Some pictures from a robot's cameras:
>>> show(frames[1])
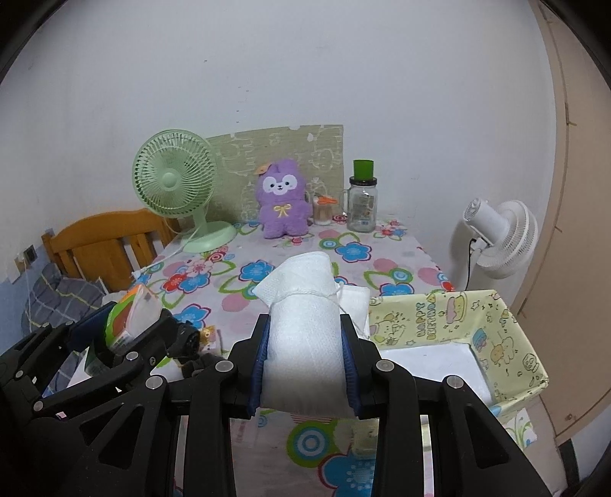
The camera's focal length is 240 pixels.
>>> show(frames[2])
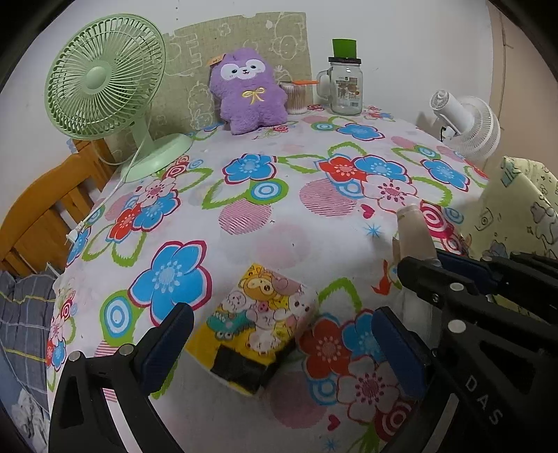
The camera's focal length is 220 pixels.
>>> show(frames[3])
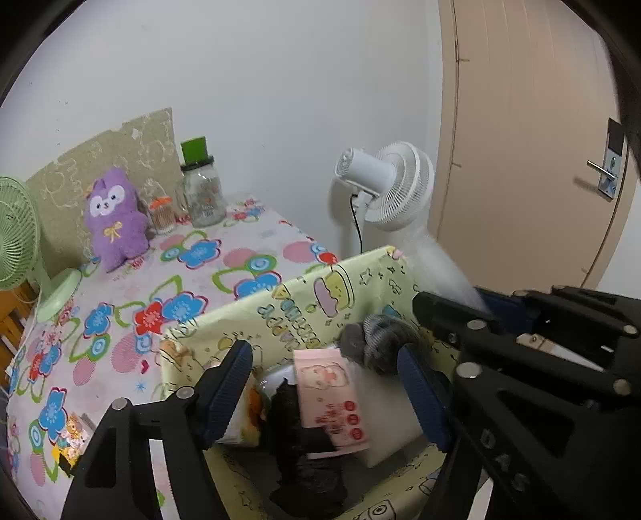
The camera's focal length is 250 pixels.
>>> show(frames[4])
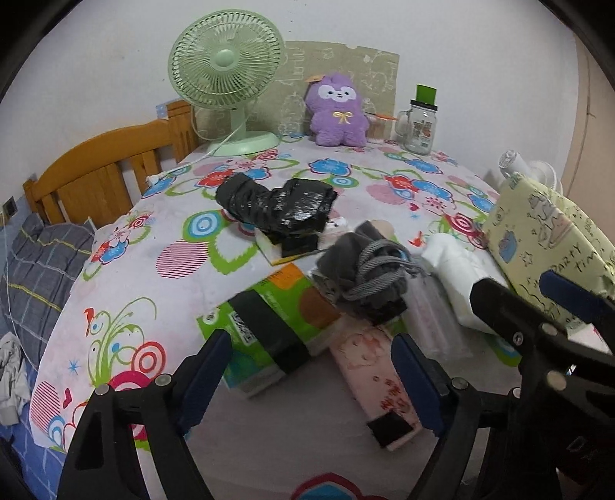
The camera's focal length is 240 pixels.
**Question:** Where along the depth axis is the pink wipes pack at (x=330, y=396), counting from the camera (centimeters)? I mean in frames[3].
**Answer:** 15.8

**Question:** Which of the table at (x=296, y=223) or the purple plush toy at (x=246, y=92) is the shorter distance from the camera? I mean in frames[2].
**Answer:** table

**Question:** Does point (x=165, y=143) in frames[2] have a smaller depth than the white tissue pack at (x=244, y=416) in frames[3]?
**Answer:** No

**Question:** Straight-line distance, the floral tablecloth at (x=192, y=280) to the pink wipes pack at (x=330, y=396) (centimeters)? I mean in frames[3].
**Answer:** 28.0

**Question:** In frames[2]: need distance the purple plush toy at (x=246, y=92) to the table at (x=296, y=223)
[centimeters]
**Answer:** 30.8

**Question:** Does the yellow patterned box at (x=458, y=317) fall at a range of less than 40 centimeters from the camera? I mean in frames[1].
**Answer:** Yes

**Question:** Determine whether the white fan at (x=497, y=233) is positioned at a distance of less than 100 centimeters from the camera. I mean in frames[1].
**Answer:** Yes

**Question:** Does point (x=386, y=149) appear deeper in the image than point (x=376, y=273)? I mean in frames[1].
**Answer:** Yes

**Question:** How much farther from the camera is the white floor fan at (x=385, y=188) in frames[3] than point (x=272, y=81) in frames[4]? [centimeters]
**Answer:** 18.1

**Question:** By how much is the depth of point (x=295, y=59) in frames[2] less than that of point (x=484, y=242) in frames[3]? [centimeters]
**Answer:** 54.0

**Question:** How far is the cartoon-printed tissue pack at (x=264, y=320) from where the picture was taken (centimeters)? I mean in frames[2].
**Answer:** 11.6

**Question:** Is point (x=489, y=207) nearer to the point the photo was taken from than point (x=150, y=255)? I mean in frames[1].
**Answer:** Yes

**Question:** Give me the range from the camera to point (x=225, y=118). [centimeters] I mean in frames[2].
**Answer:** 36.6

